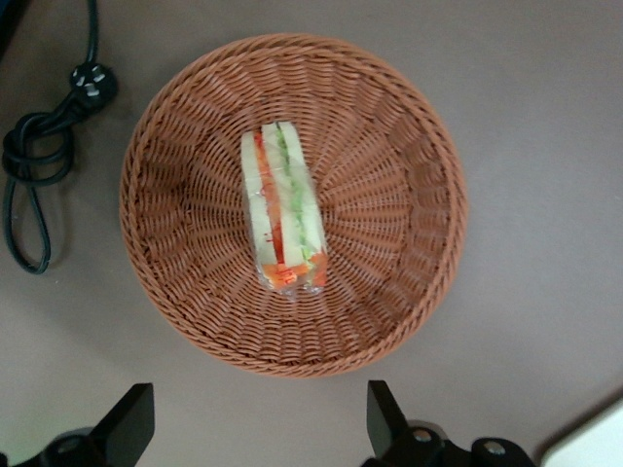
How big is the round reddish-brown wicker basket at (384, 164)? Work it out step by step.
Real size: about 28.8 cm
Opposite edges: (121, 205), (466, 205)
Apparent size = 466 - 121 = 345 px
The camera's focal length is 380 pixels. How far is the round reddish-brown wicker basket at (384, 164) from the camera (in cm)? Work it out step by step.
Depth = focal length * real size / apparent size = 380 * 28.8 / 345 = 31.7 cm
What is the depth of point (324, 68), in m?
0.299
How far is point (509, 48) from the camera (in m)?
0.324
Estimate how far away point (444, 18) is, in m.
0.322
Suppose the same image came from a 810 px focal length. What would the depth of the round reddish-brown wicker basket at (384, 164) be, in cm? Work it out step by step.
Depth = focal length * real size / apparent size = 810 * 28.8 / 345 = 67.6 cm
